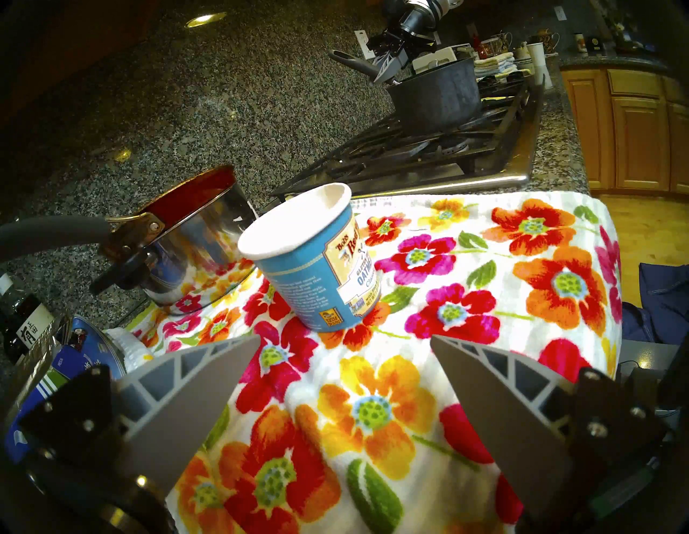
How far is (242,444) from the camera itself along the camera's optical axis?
142mm

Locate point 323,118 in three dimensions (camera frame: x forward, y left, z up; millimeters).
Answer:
(766, 62, 456)

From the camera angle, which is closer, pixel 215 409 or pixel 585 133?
pixel 215 409

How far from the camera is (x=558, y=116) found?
0.364m

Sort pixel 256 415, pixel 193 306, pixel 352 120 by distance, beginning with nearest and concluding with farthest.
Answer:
pixel 256 415 → pixel 193 306 → pixel 352 120

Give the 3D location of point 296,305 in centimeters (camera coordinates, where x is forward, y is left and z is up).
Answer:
(18.0, 3.3, -2.6)

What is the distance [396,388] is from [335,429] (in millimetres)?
38

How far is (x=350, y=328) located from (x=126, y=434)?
0.484 ft

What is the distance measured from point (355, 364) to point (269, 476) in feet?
0.252

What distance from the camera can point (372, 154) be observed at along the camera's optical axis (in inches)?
20.20

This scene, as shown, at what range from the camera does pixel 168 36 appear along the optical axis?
427mm

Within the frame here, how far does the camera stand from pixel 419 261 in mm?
215

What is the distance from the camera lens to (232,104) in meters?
0.564

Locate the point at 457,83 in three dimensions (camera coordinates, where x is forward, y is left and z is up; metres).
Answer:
(0.341, -0.164, 0.267)

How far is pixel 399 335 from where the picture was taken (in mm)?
164

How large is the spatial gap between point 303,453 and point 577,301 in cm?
16.9

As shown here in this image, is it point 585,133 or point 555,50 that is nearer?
point 585,133

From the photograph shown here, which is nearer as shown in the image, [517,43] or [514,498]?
[514,498]

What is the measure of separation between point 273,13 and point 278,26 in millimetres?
43

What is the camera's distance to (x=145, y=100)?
1.410 feet

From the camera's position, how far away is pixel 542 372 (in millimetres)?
66

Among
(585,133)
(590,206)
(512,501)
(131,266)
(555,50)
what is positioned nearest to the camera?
(512,501)

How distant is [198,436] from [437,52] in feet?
4.739
